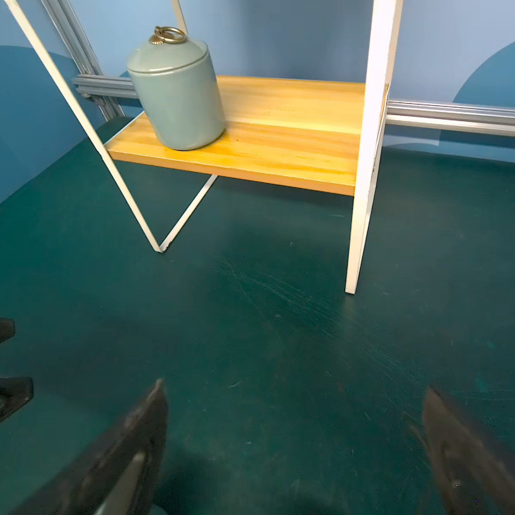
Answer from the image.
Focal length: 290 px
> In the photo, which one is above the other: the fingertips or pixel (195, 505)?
In the photo, the fingertips are above pixel (195, 505).
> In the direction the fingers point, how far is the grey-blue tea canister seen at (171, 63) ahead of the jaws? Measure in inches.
9.2 in in the pointing direction.
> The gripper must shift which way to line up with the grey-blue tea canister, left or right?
Left, as far as I can tell.
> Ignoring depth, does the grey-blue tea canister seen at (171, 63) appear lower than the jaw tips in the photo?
No.
